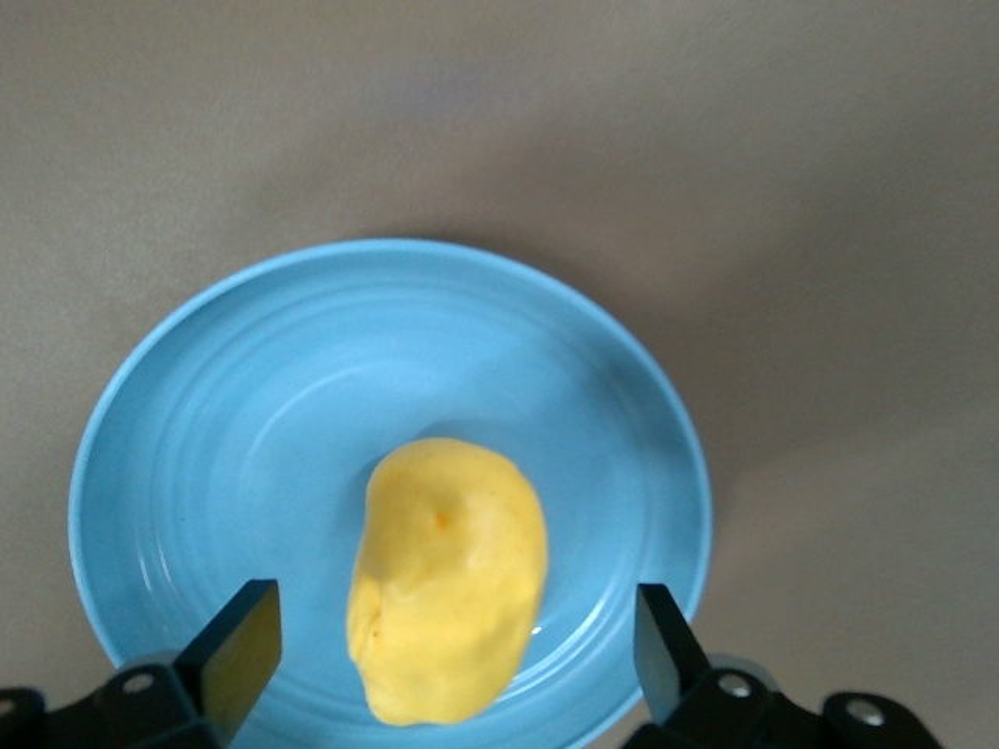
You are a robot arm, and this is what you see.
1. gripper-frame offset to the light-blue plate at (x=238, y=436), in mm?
Shift 76 millimeters left, 36 millimeters up and 38 millimeters forward.
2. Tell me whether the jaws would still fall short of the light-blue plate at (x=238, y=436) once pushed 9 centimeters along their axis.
No.
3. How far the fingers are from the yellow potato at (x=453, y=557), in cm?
The yellow potato at (x=453, y=557) is 1.1 centimeters away.
